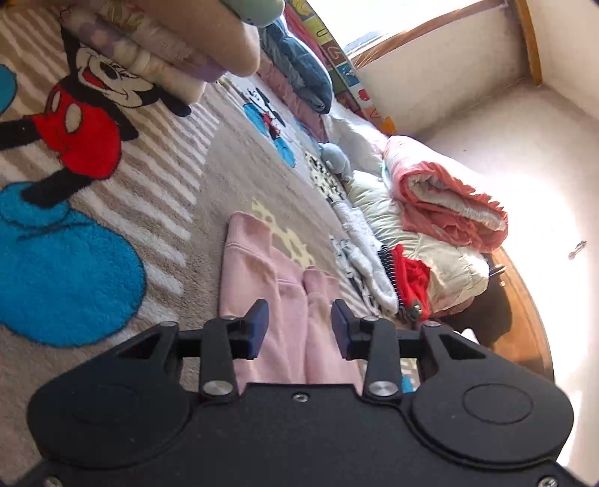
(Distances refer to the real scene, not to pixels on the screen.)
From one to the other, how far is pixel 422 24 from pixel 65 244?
2011 mm

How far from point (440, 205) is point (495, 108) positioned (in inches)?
57.74

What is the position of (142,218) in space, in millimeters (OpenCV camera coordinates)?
(-108, -15, 168)

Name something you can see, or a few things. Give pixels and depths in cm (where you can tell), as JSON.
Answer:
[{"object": "window", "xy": [393, 22]}, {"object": "pink garment", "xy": [295, 330], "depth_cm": 24.9}]

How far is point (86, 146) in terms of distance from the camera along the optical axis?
14.2 centimetres

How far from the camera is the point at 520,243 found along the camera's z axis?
114.4 cm

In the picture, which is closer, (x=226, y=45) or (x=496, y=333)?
(x=226, y=45)

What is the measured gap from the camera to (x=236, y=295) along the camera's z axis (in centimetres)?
20.7

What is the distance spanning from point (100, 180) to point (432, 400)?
20.3 cm

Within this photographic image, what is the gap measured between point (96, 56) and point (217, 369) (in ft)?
1.040

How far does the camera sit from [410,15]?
126.5cm

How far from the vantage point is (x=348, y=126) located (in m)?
1.260

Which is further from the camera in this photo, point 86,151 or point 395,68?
point 395,68

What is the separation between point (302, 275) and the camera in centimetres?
34.0

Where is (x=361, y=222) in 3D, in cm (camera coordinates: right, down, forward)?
(19.3, -6.2, 88.4)

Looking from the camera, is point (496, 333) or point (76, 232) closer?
point (76, 232)

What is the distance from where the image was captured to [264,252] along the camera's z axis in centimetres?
26.2

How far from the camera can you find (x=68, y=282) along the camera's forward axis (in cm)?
10.1
